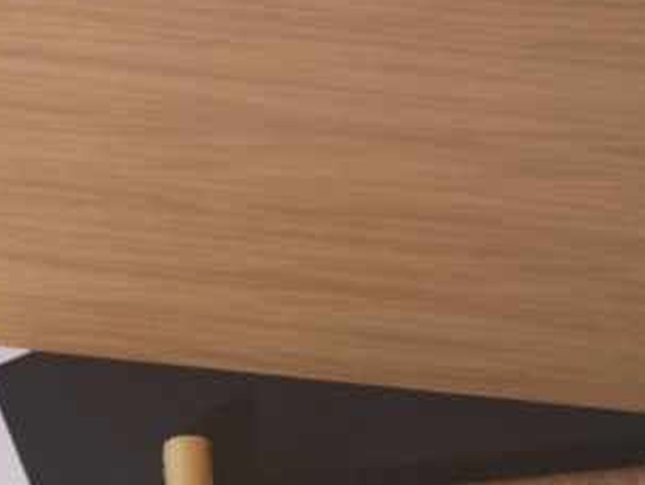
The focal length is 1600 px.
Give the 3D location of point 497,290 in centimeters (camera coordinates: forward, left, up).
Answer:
(83.6, -9.1, -2.5)

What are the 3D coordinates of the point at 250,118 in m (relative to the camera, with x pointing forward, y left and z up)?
(0.713, 0.032, 0.055)

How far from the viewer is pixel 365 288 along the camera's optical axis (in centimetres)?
85.0

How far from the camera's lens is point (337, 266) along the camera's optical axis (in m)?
0.832

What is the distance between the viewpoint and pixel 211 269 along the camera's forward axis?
2.789 ft

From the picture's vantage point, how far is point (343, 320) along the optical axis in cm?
88.8

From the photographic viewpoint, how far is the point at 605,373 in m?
0.913

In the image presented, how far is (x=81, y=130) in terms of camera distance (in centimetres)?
73.8

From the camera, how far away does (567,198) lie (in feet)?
2.445

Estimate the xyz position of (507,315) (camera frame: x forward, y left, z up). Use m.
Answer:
(0.861, -0.100, -0.040)

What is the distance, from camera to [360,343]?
914mm

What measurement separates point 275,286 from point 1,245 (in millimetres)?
148

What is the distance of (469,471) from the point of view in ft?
3.080
